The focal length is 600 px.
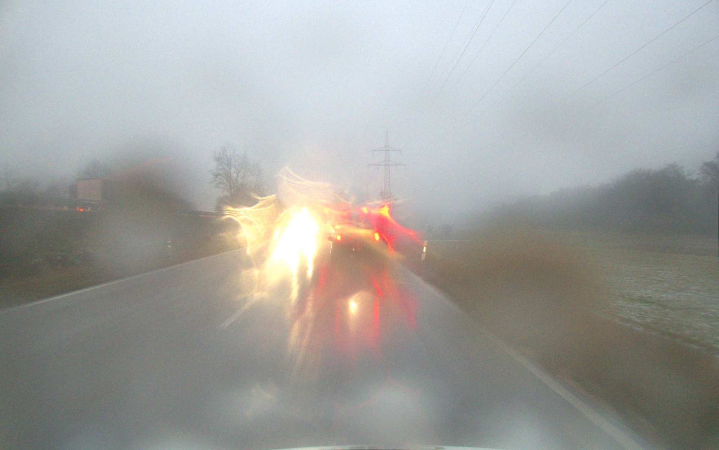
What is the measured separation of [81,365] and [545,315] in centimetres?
645

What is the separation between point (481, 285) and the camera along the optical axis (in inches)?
519

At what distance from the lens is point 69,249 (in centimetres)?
3386

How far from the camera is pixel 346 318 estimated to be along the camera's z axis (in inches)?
675

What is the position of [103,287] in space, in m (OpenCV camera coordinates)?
(-6.07, 1.46, 14.02)

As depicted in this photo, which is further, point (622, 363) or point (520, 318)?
point (520, 318)

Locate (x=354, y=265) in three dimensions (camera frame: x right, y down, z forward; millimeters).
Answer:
(-303, 1209, 17261)

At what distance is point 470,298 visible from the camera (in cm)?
1194

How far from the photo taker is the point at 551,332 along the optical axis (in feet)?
27.3

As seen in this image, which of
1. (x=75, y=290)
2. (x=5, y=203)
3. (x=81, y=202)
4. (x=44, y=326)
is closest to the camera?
(x=44, y=326)

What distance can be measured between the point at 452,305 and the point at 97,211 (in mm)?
59990

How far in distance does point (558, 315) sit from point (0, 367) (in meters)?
7.55

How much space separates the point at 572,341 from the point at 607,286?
37921 mm

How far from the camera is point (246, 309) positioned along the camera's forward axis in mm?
10682

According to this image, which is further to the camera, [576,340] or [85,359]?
[576,340]

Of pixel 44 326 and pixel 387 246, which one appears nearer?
pixel 44 326

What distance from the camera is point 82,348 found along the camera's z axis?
754 cm

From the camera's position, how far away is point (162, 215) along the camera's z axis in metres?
22.3

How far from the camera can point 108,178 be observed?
6404 cm

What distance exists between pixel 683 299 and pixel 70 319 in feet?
116

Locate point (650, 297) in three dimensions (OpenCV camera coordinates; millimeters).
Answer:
(17445, 4421, 37002)

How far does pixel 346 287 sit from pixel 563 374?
36.8 ft

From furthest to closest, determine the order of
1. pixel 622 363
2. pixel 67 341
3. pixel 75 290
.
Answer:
pixel 75 290
pixel 67 341
pixel 622 363
